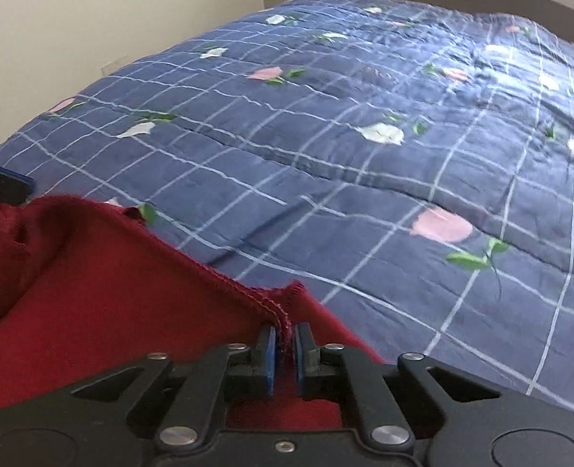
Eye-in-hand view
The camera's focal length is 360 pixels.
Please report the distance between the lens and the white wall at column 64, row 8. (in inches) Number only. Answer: 37.0
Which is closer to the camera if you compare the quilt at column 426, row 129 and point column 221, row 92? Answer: quilt at column 426, row 129
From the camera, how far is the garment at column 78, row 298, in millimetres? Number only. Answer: 193
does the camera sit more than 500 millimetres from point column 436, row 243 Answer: no
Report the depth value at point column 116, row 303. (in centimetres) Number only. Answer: 18.9
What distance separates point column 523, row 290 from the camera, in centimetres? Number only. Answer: 21.1
